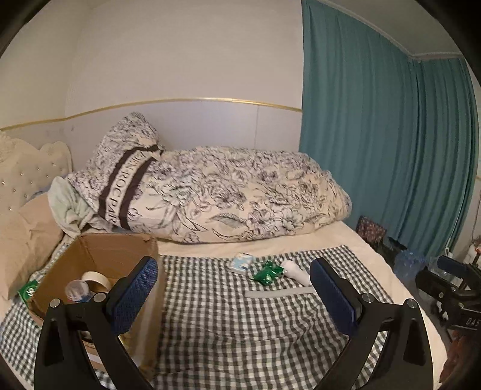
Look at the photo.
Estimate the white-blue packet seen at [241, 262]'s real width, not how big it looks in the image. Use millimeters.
Probably around 54 millimeters.
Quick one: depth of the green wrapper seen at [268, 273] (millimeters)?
I'd say 465 millimeters.
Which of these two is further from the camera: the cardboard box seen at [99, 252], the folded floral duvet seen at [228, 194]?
Probably the folded floral duvet.
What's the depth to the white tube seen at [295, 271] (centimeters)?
Its depth is about 46.3 centimeters.
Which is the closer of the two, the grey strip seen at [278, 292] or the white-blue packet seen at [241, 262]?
The grey strip, I think.
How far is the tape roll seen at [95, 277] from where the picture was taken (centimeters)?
It's 31.1 centimeters away.
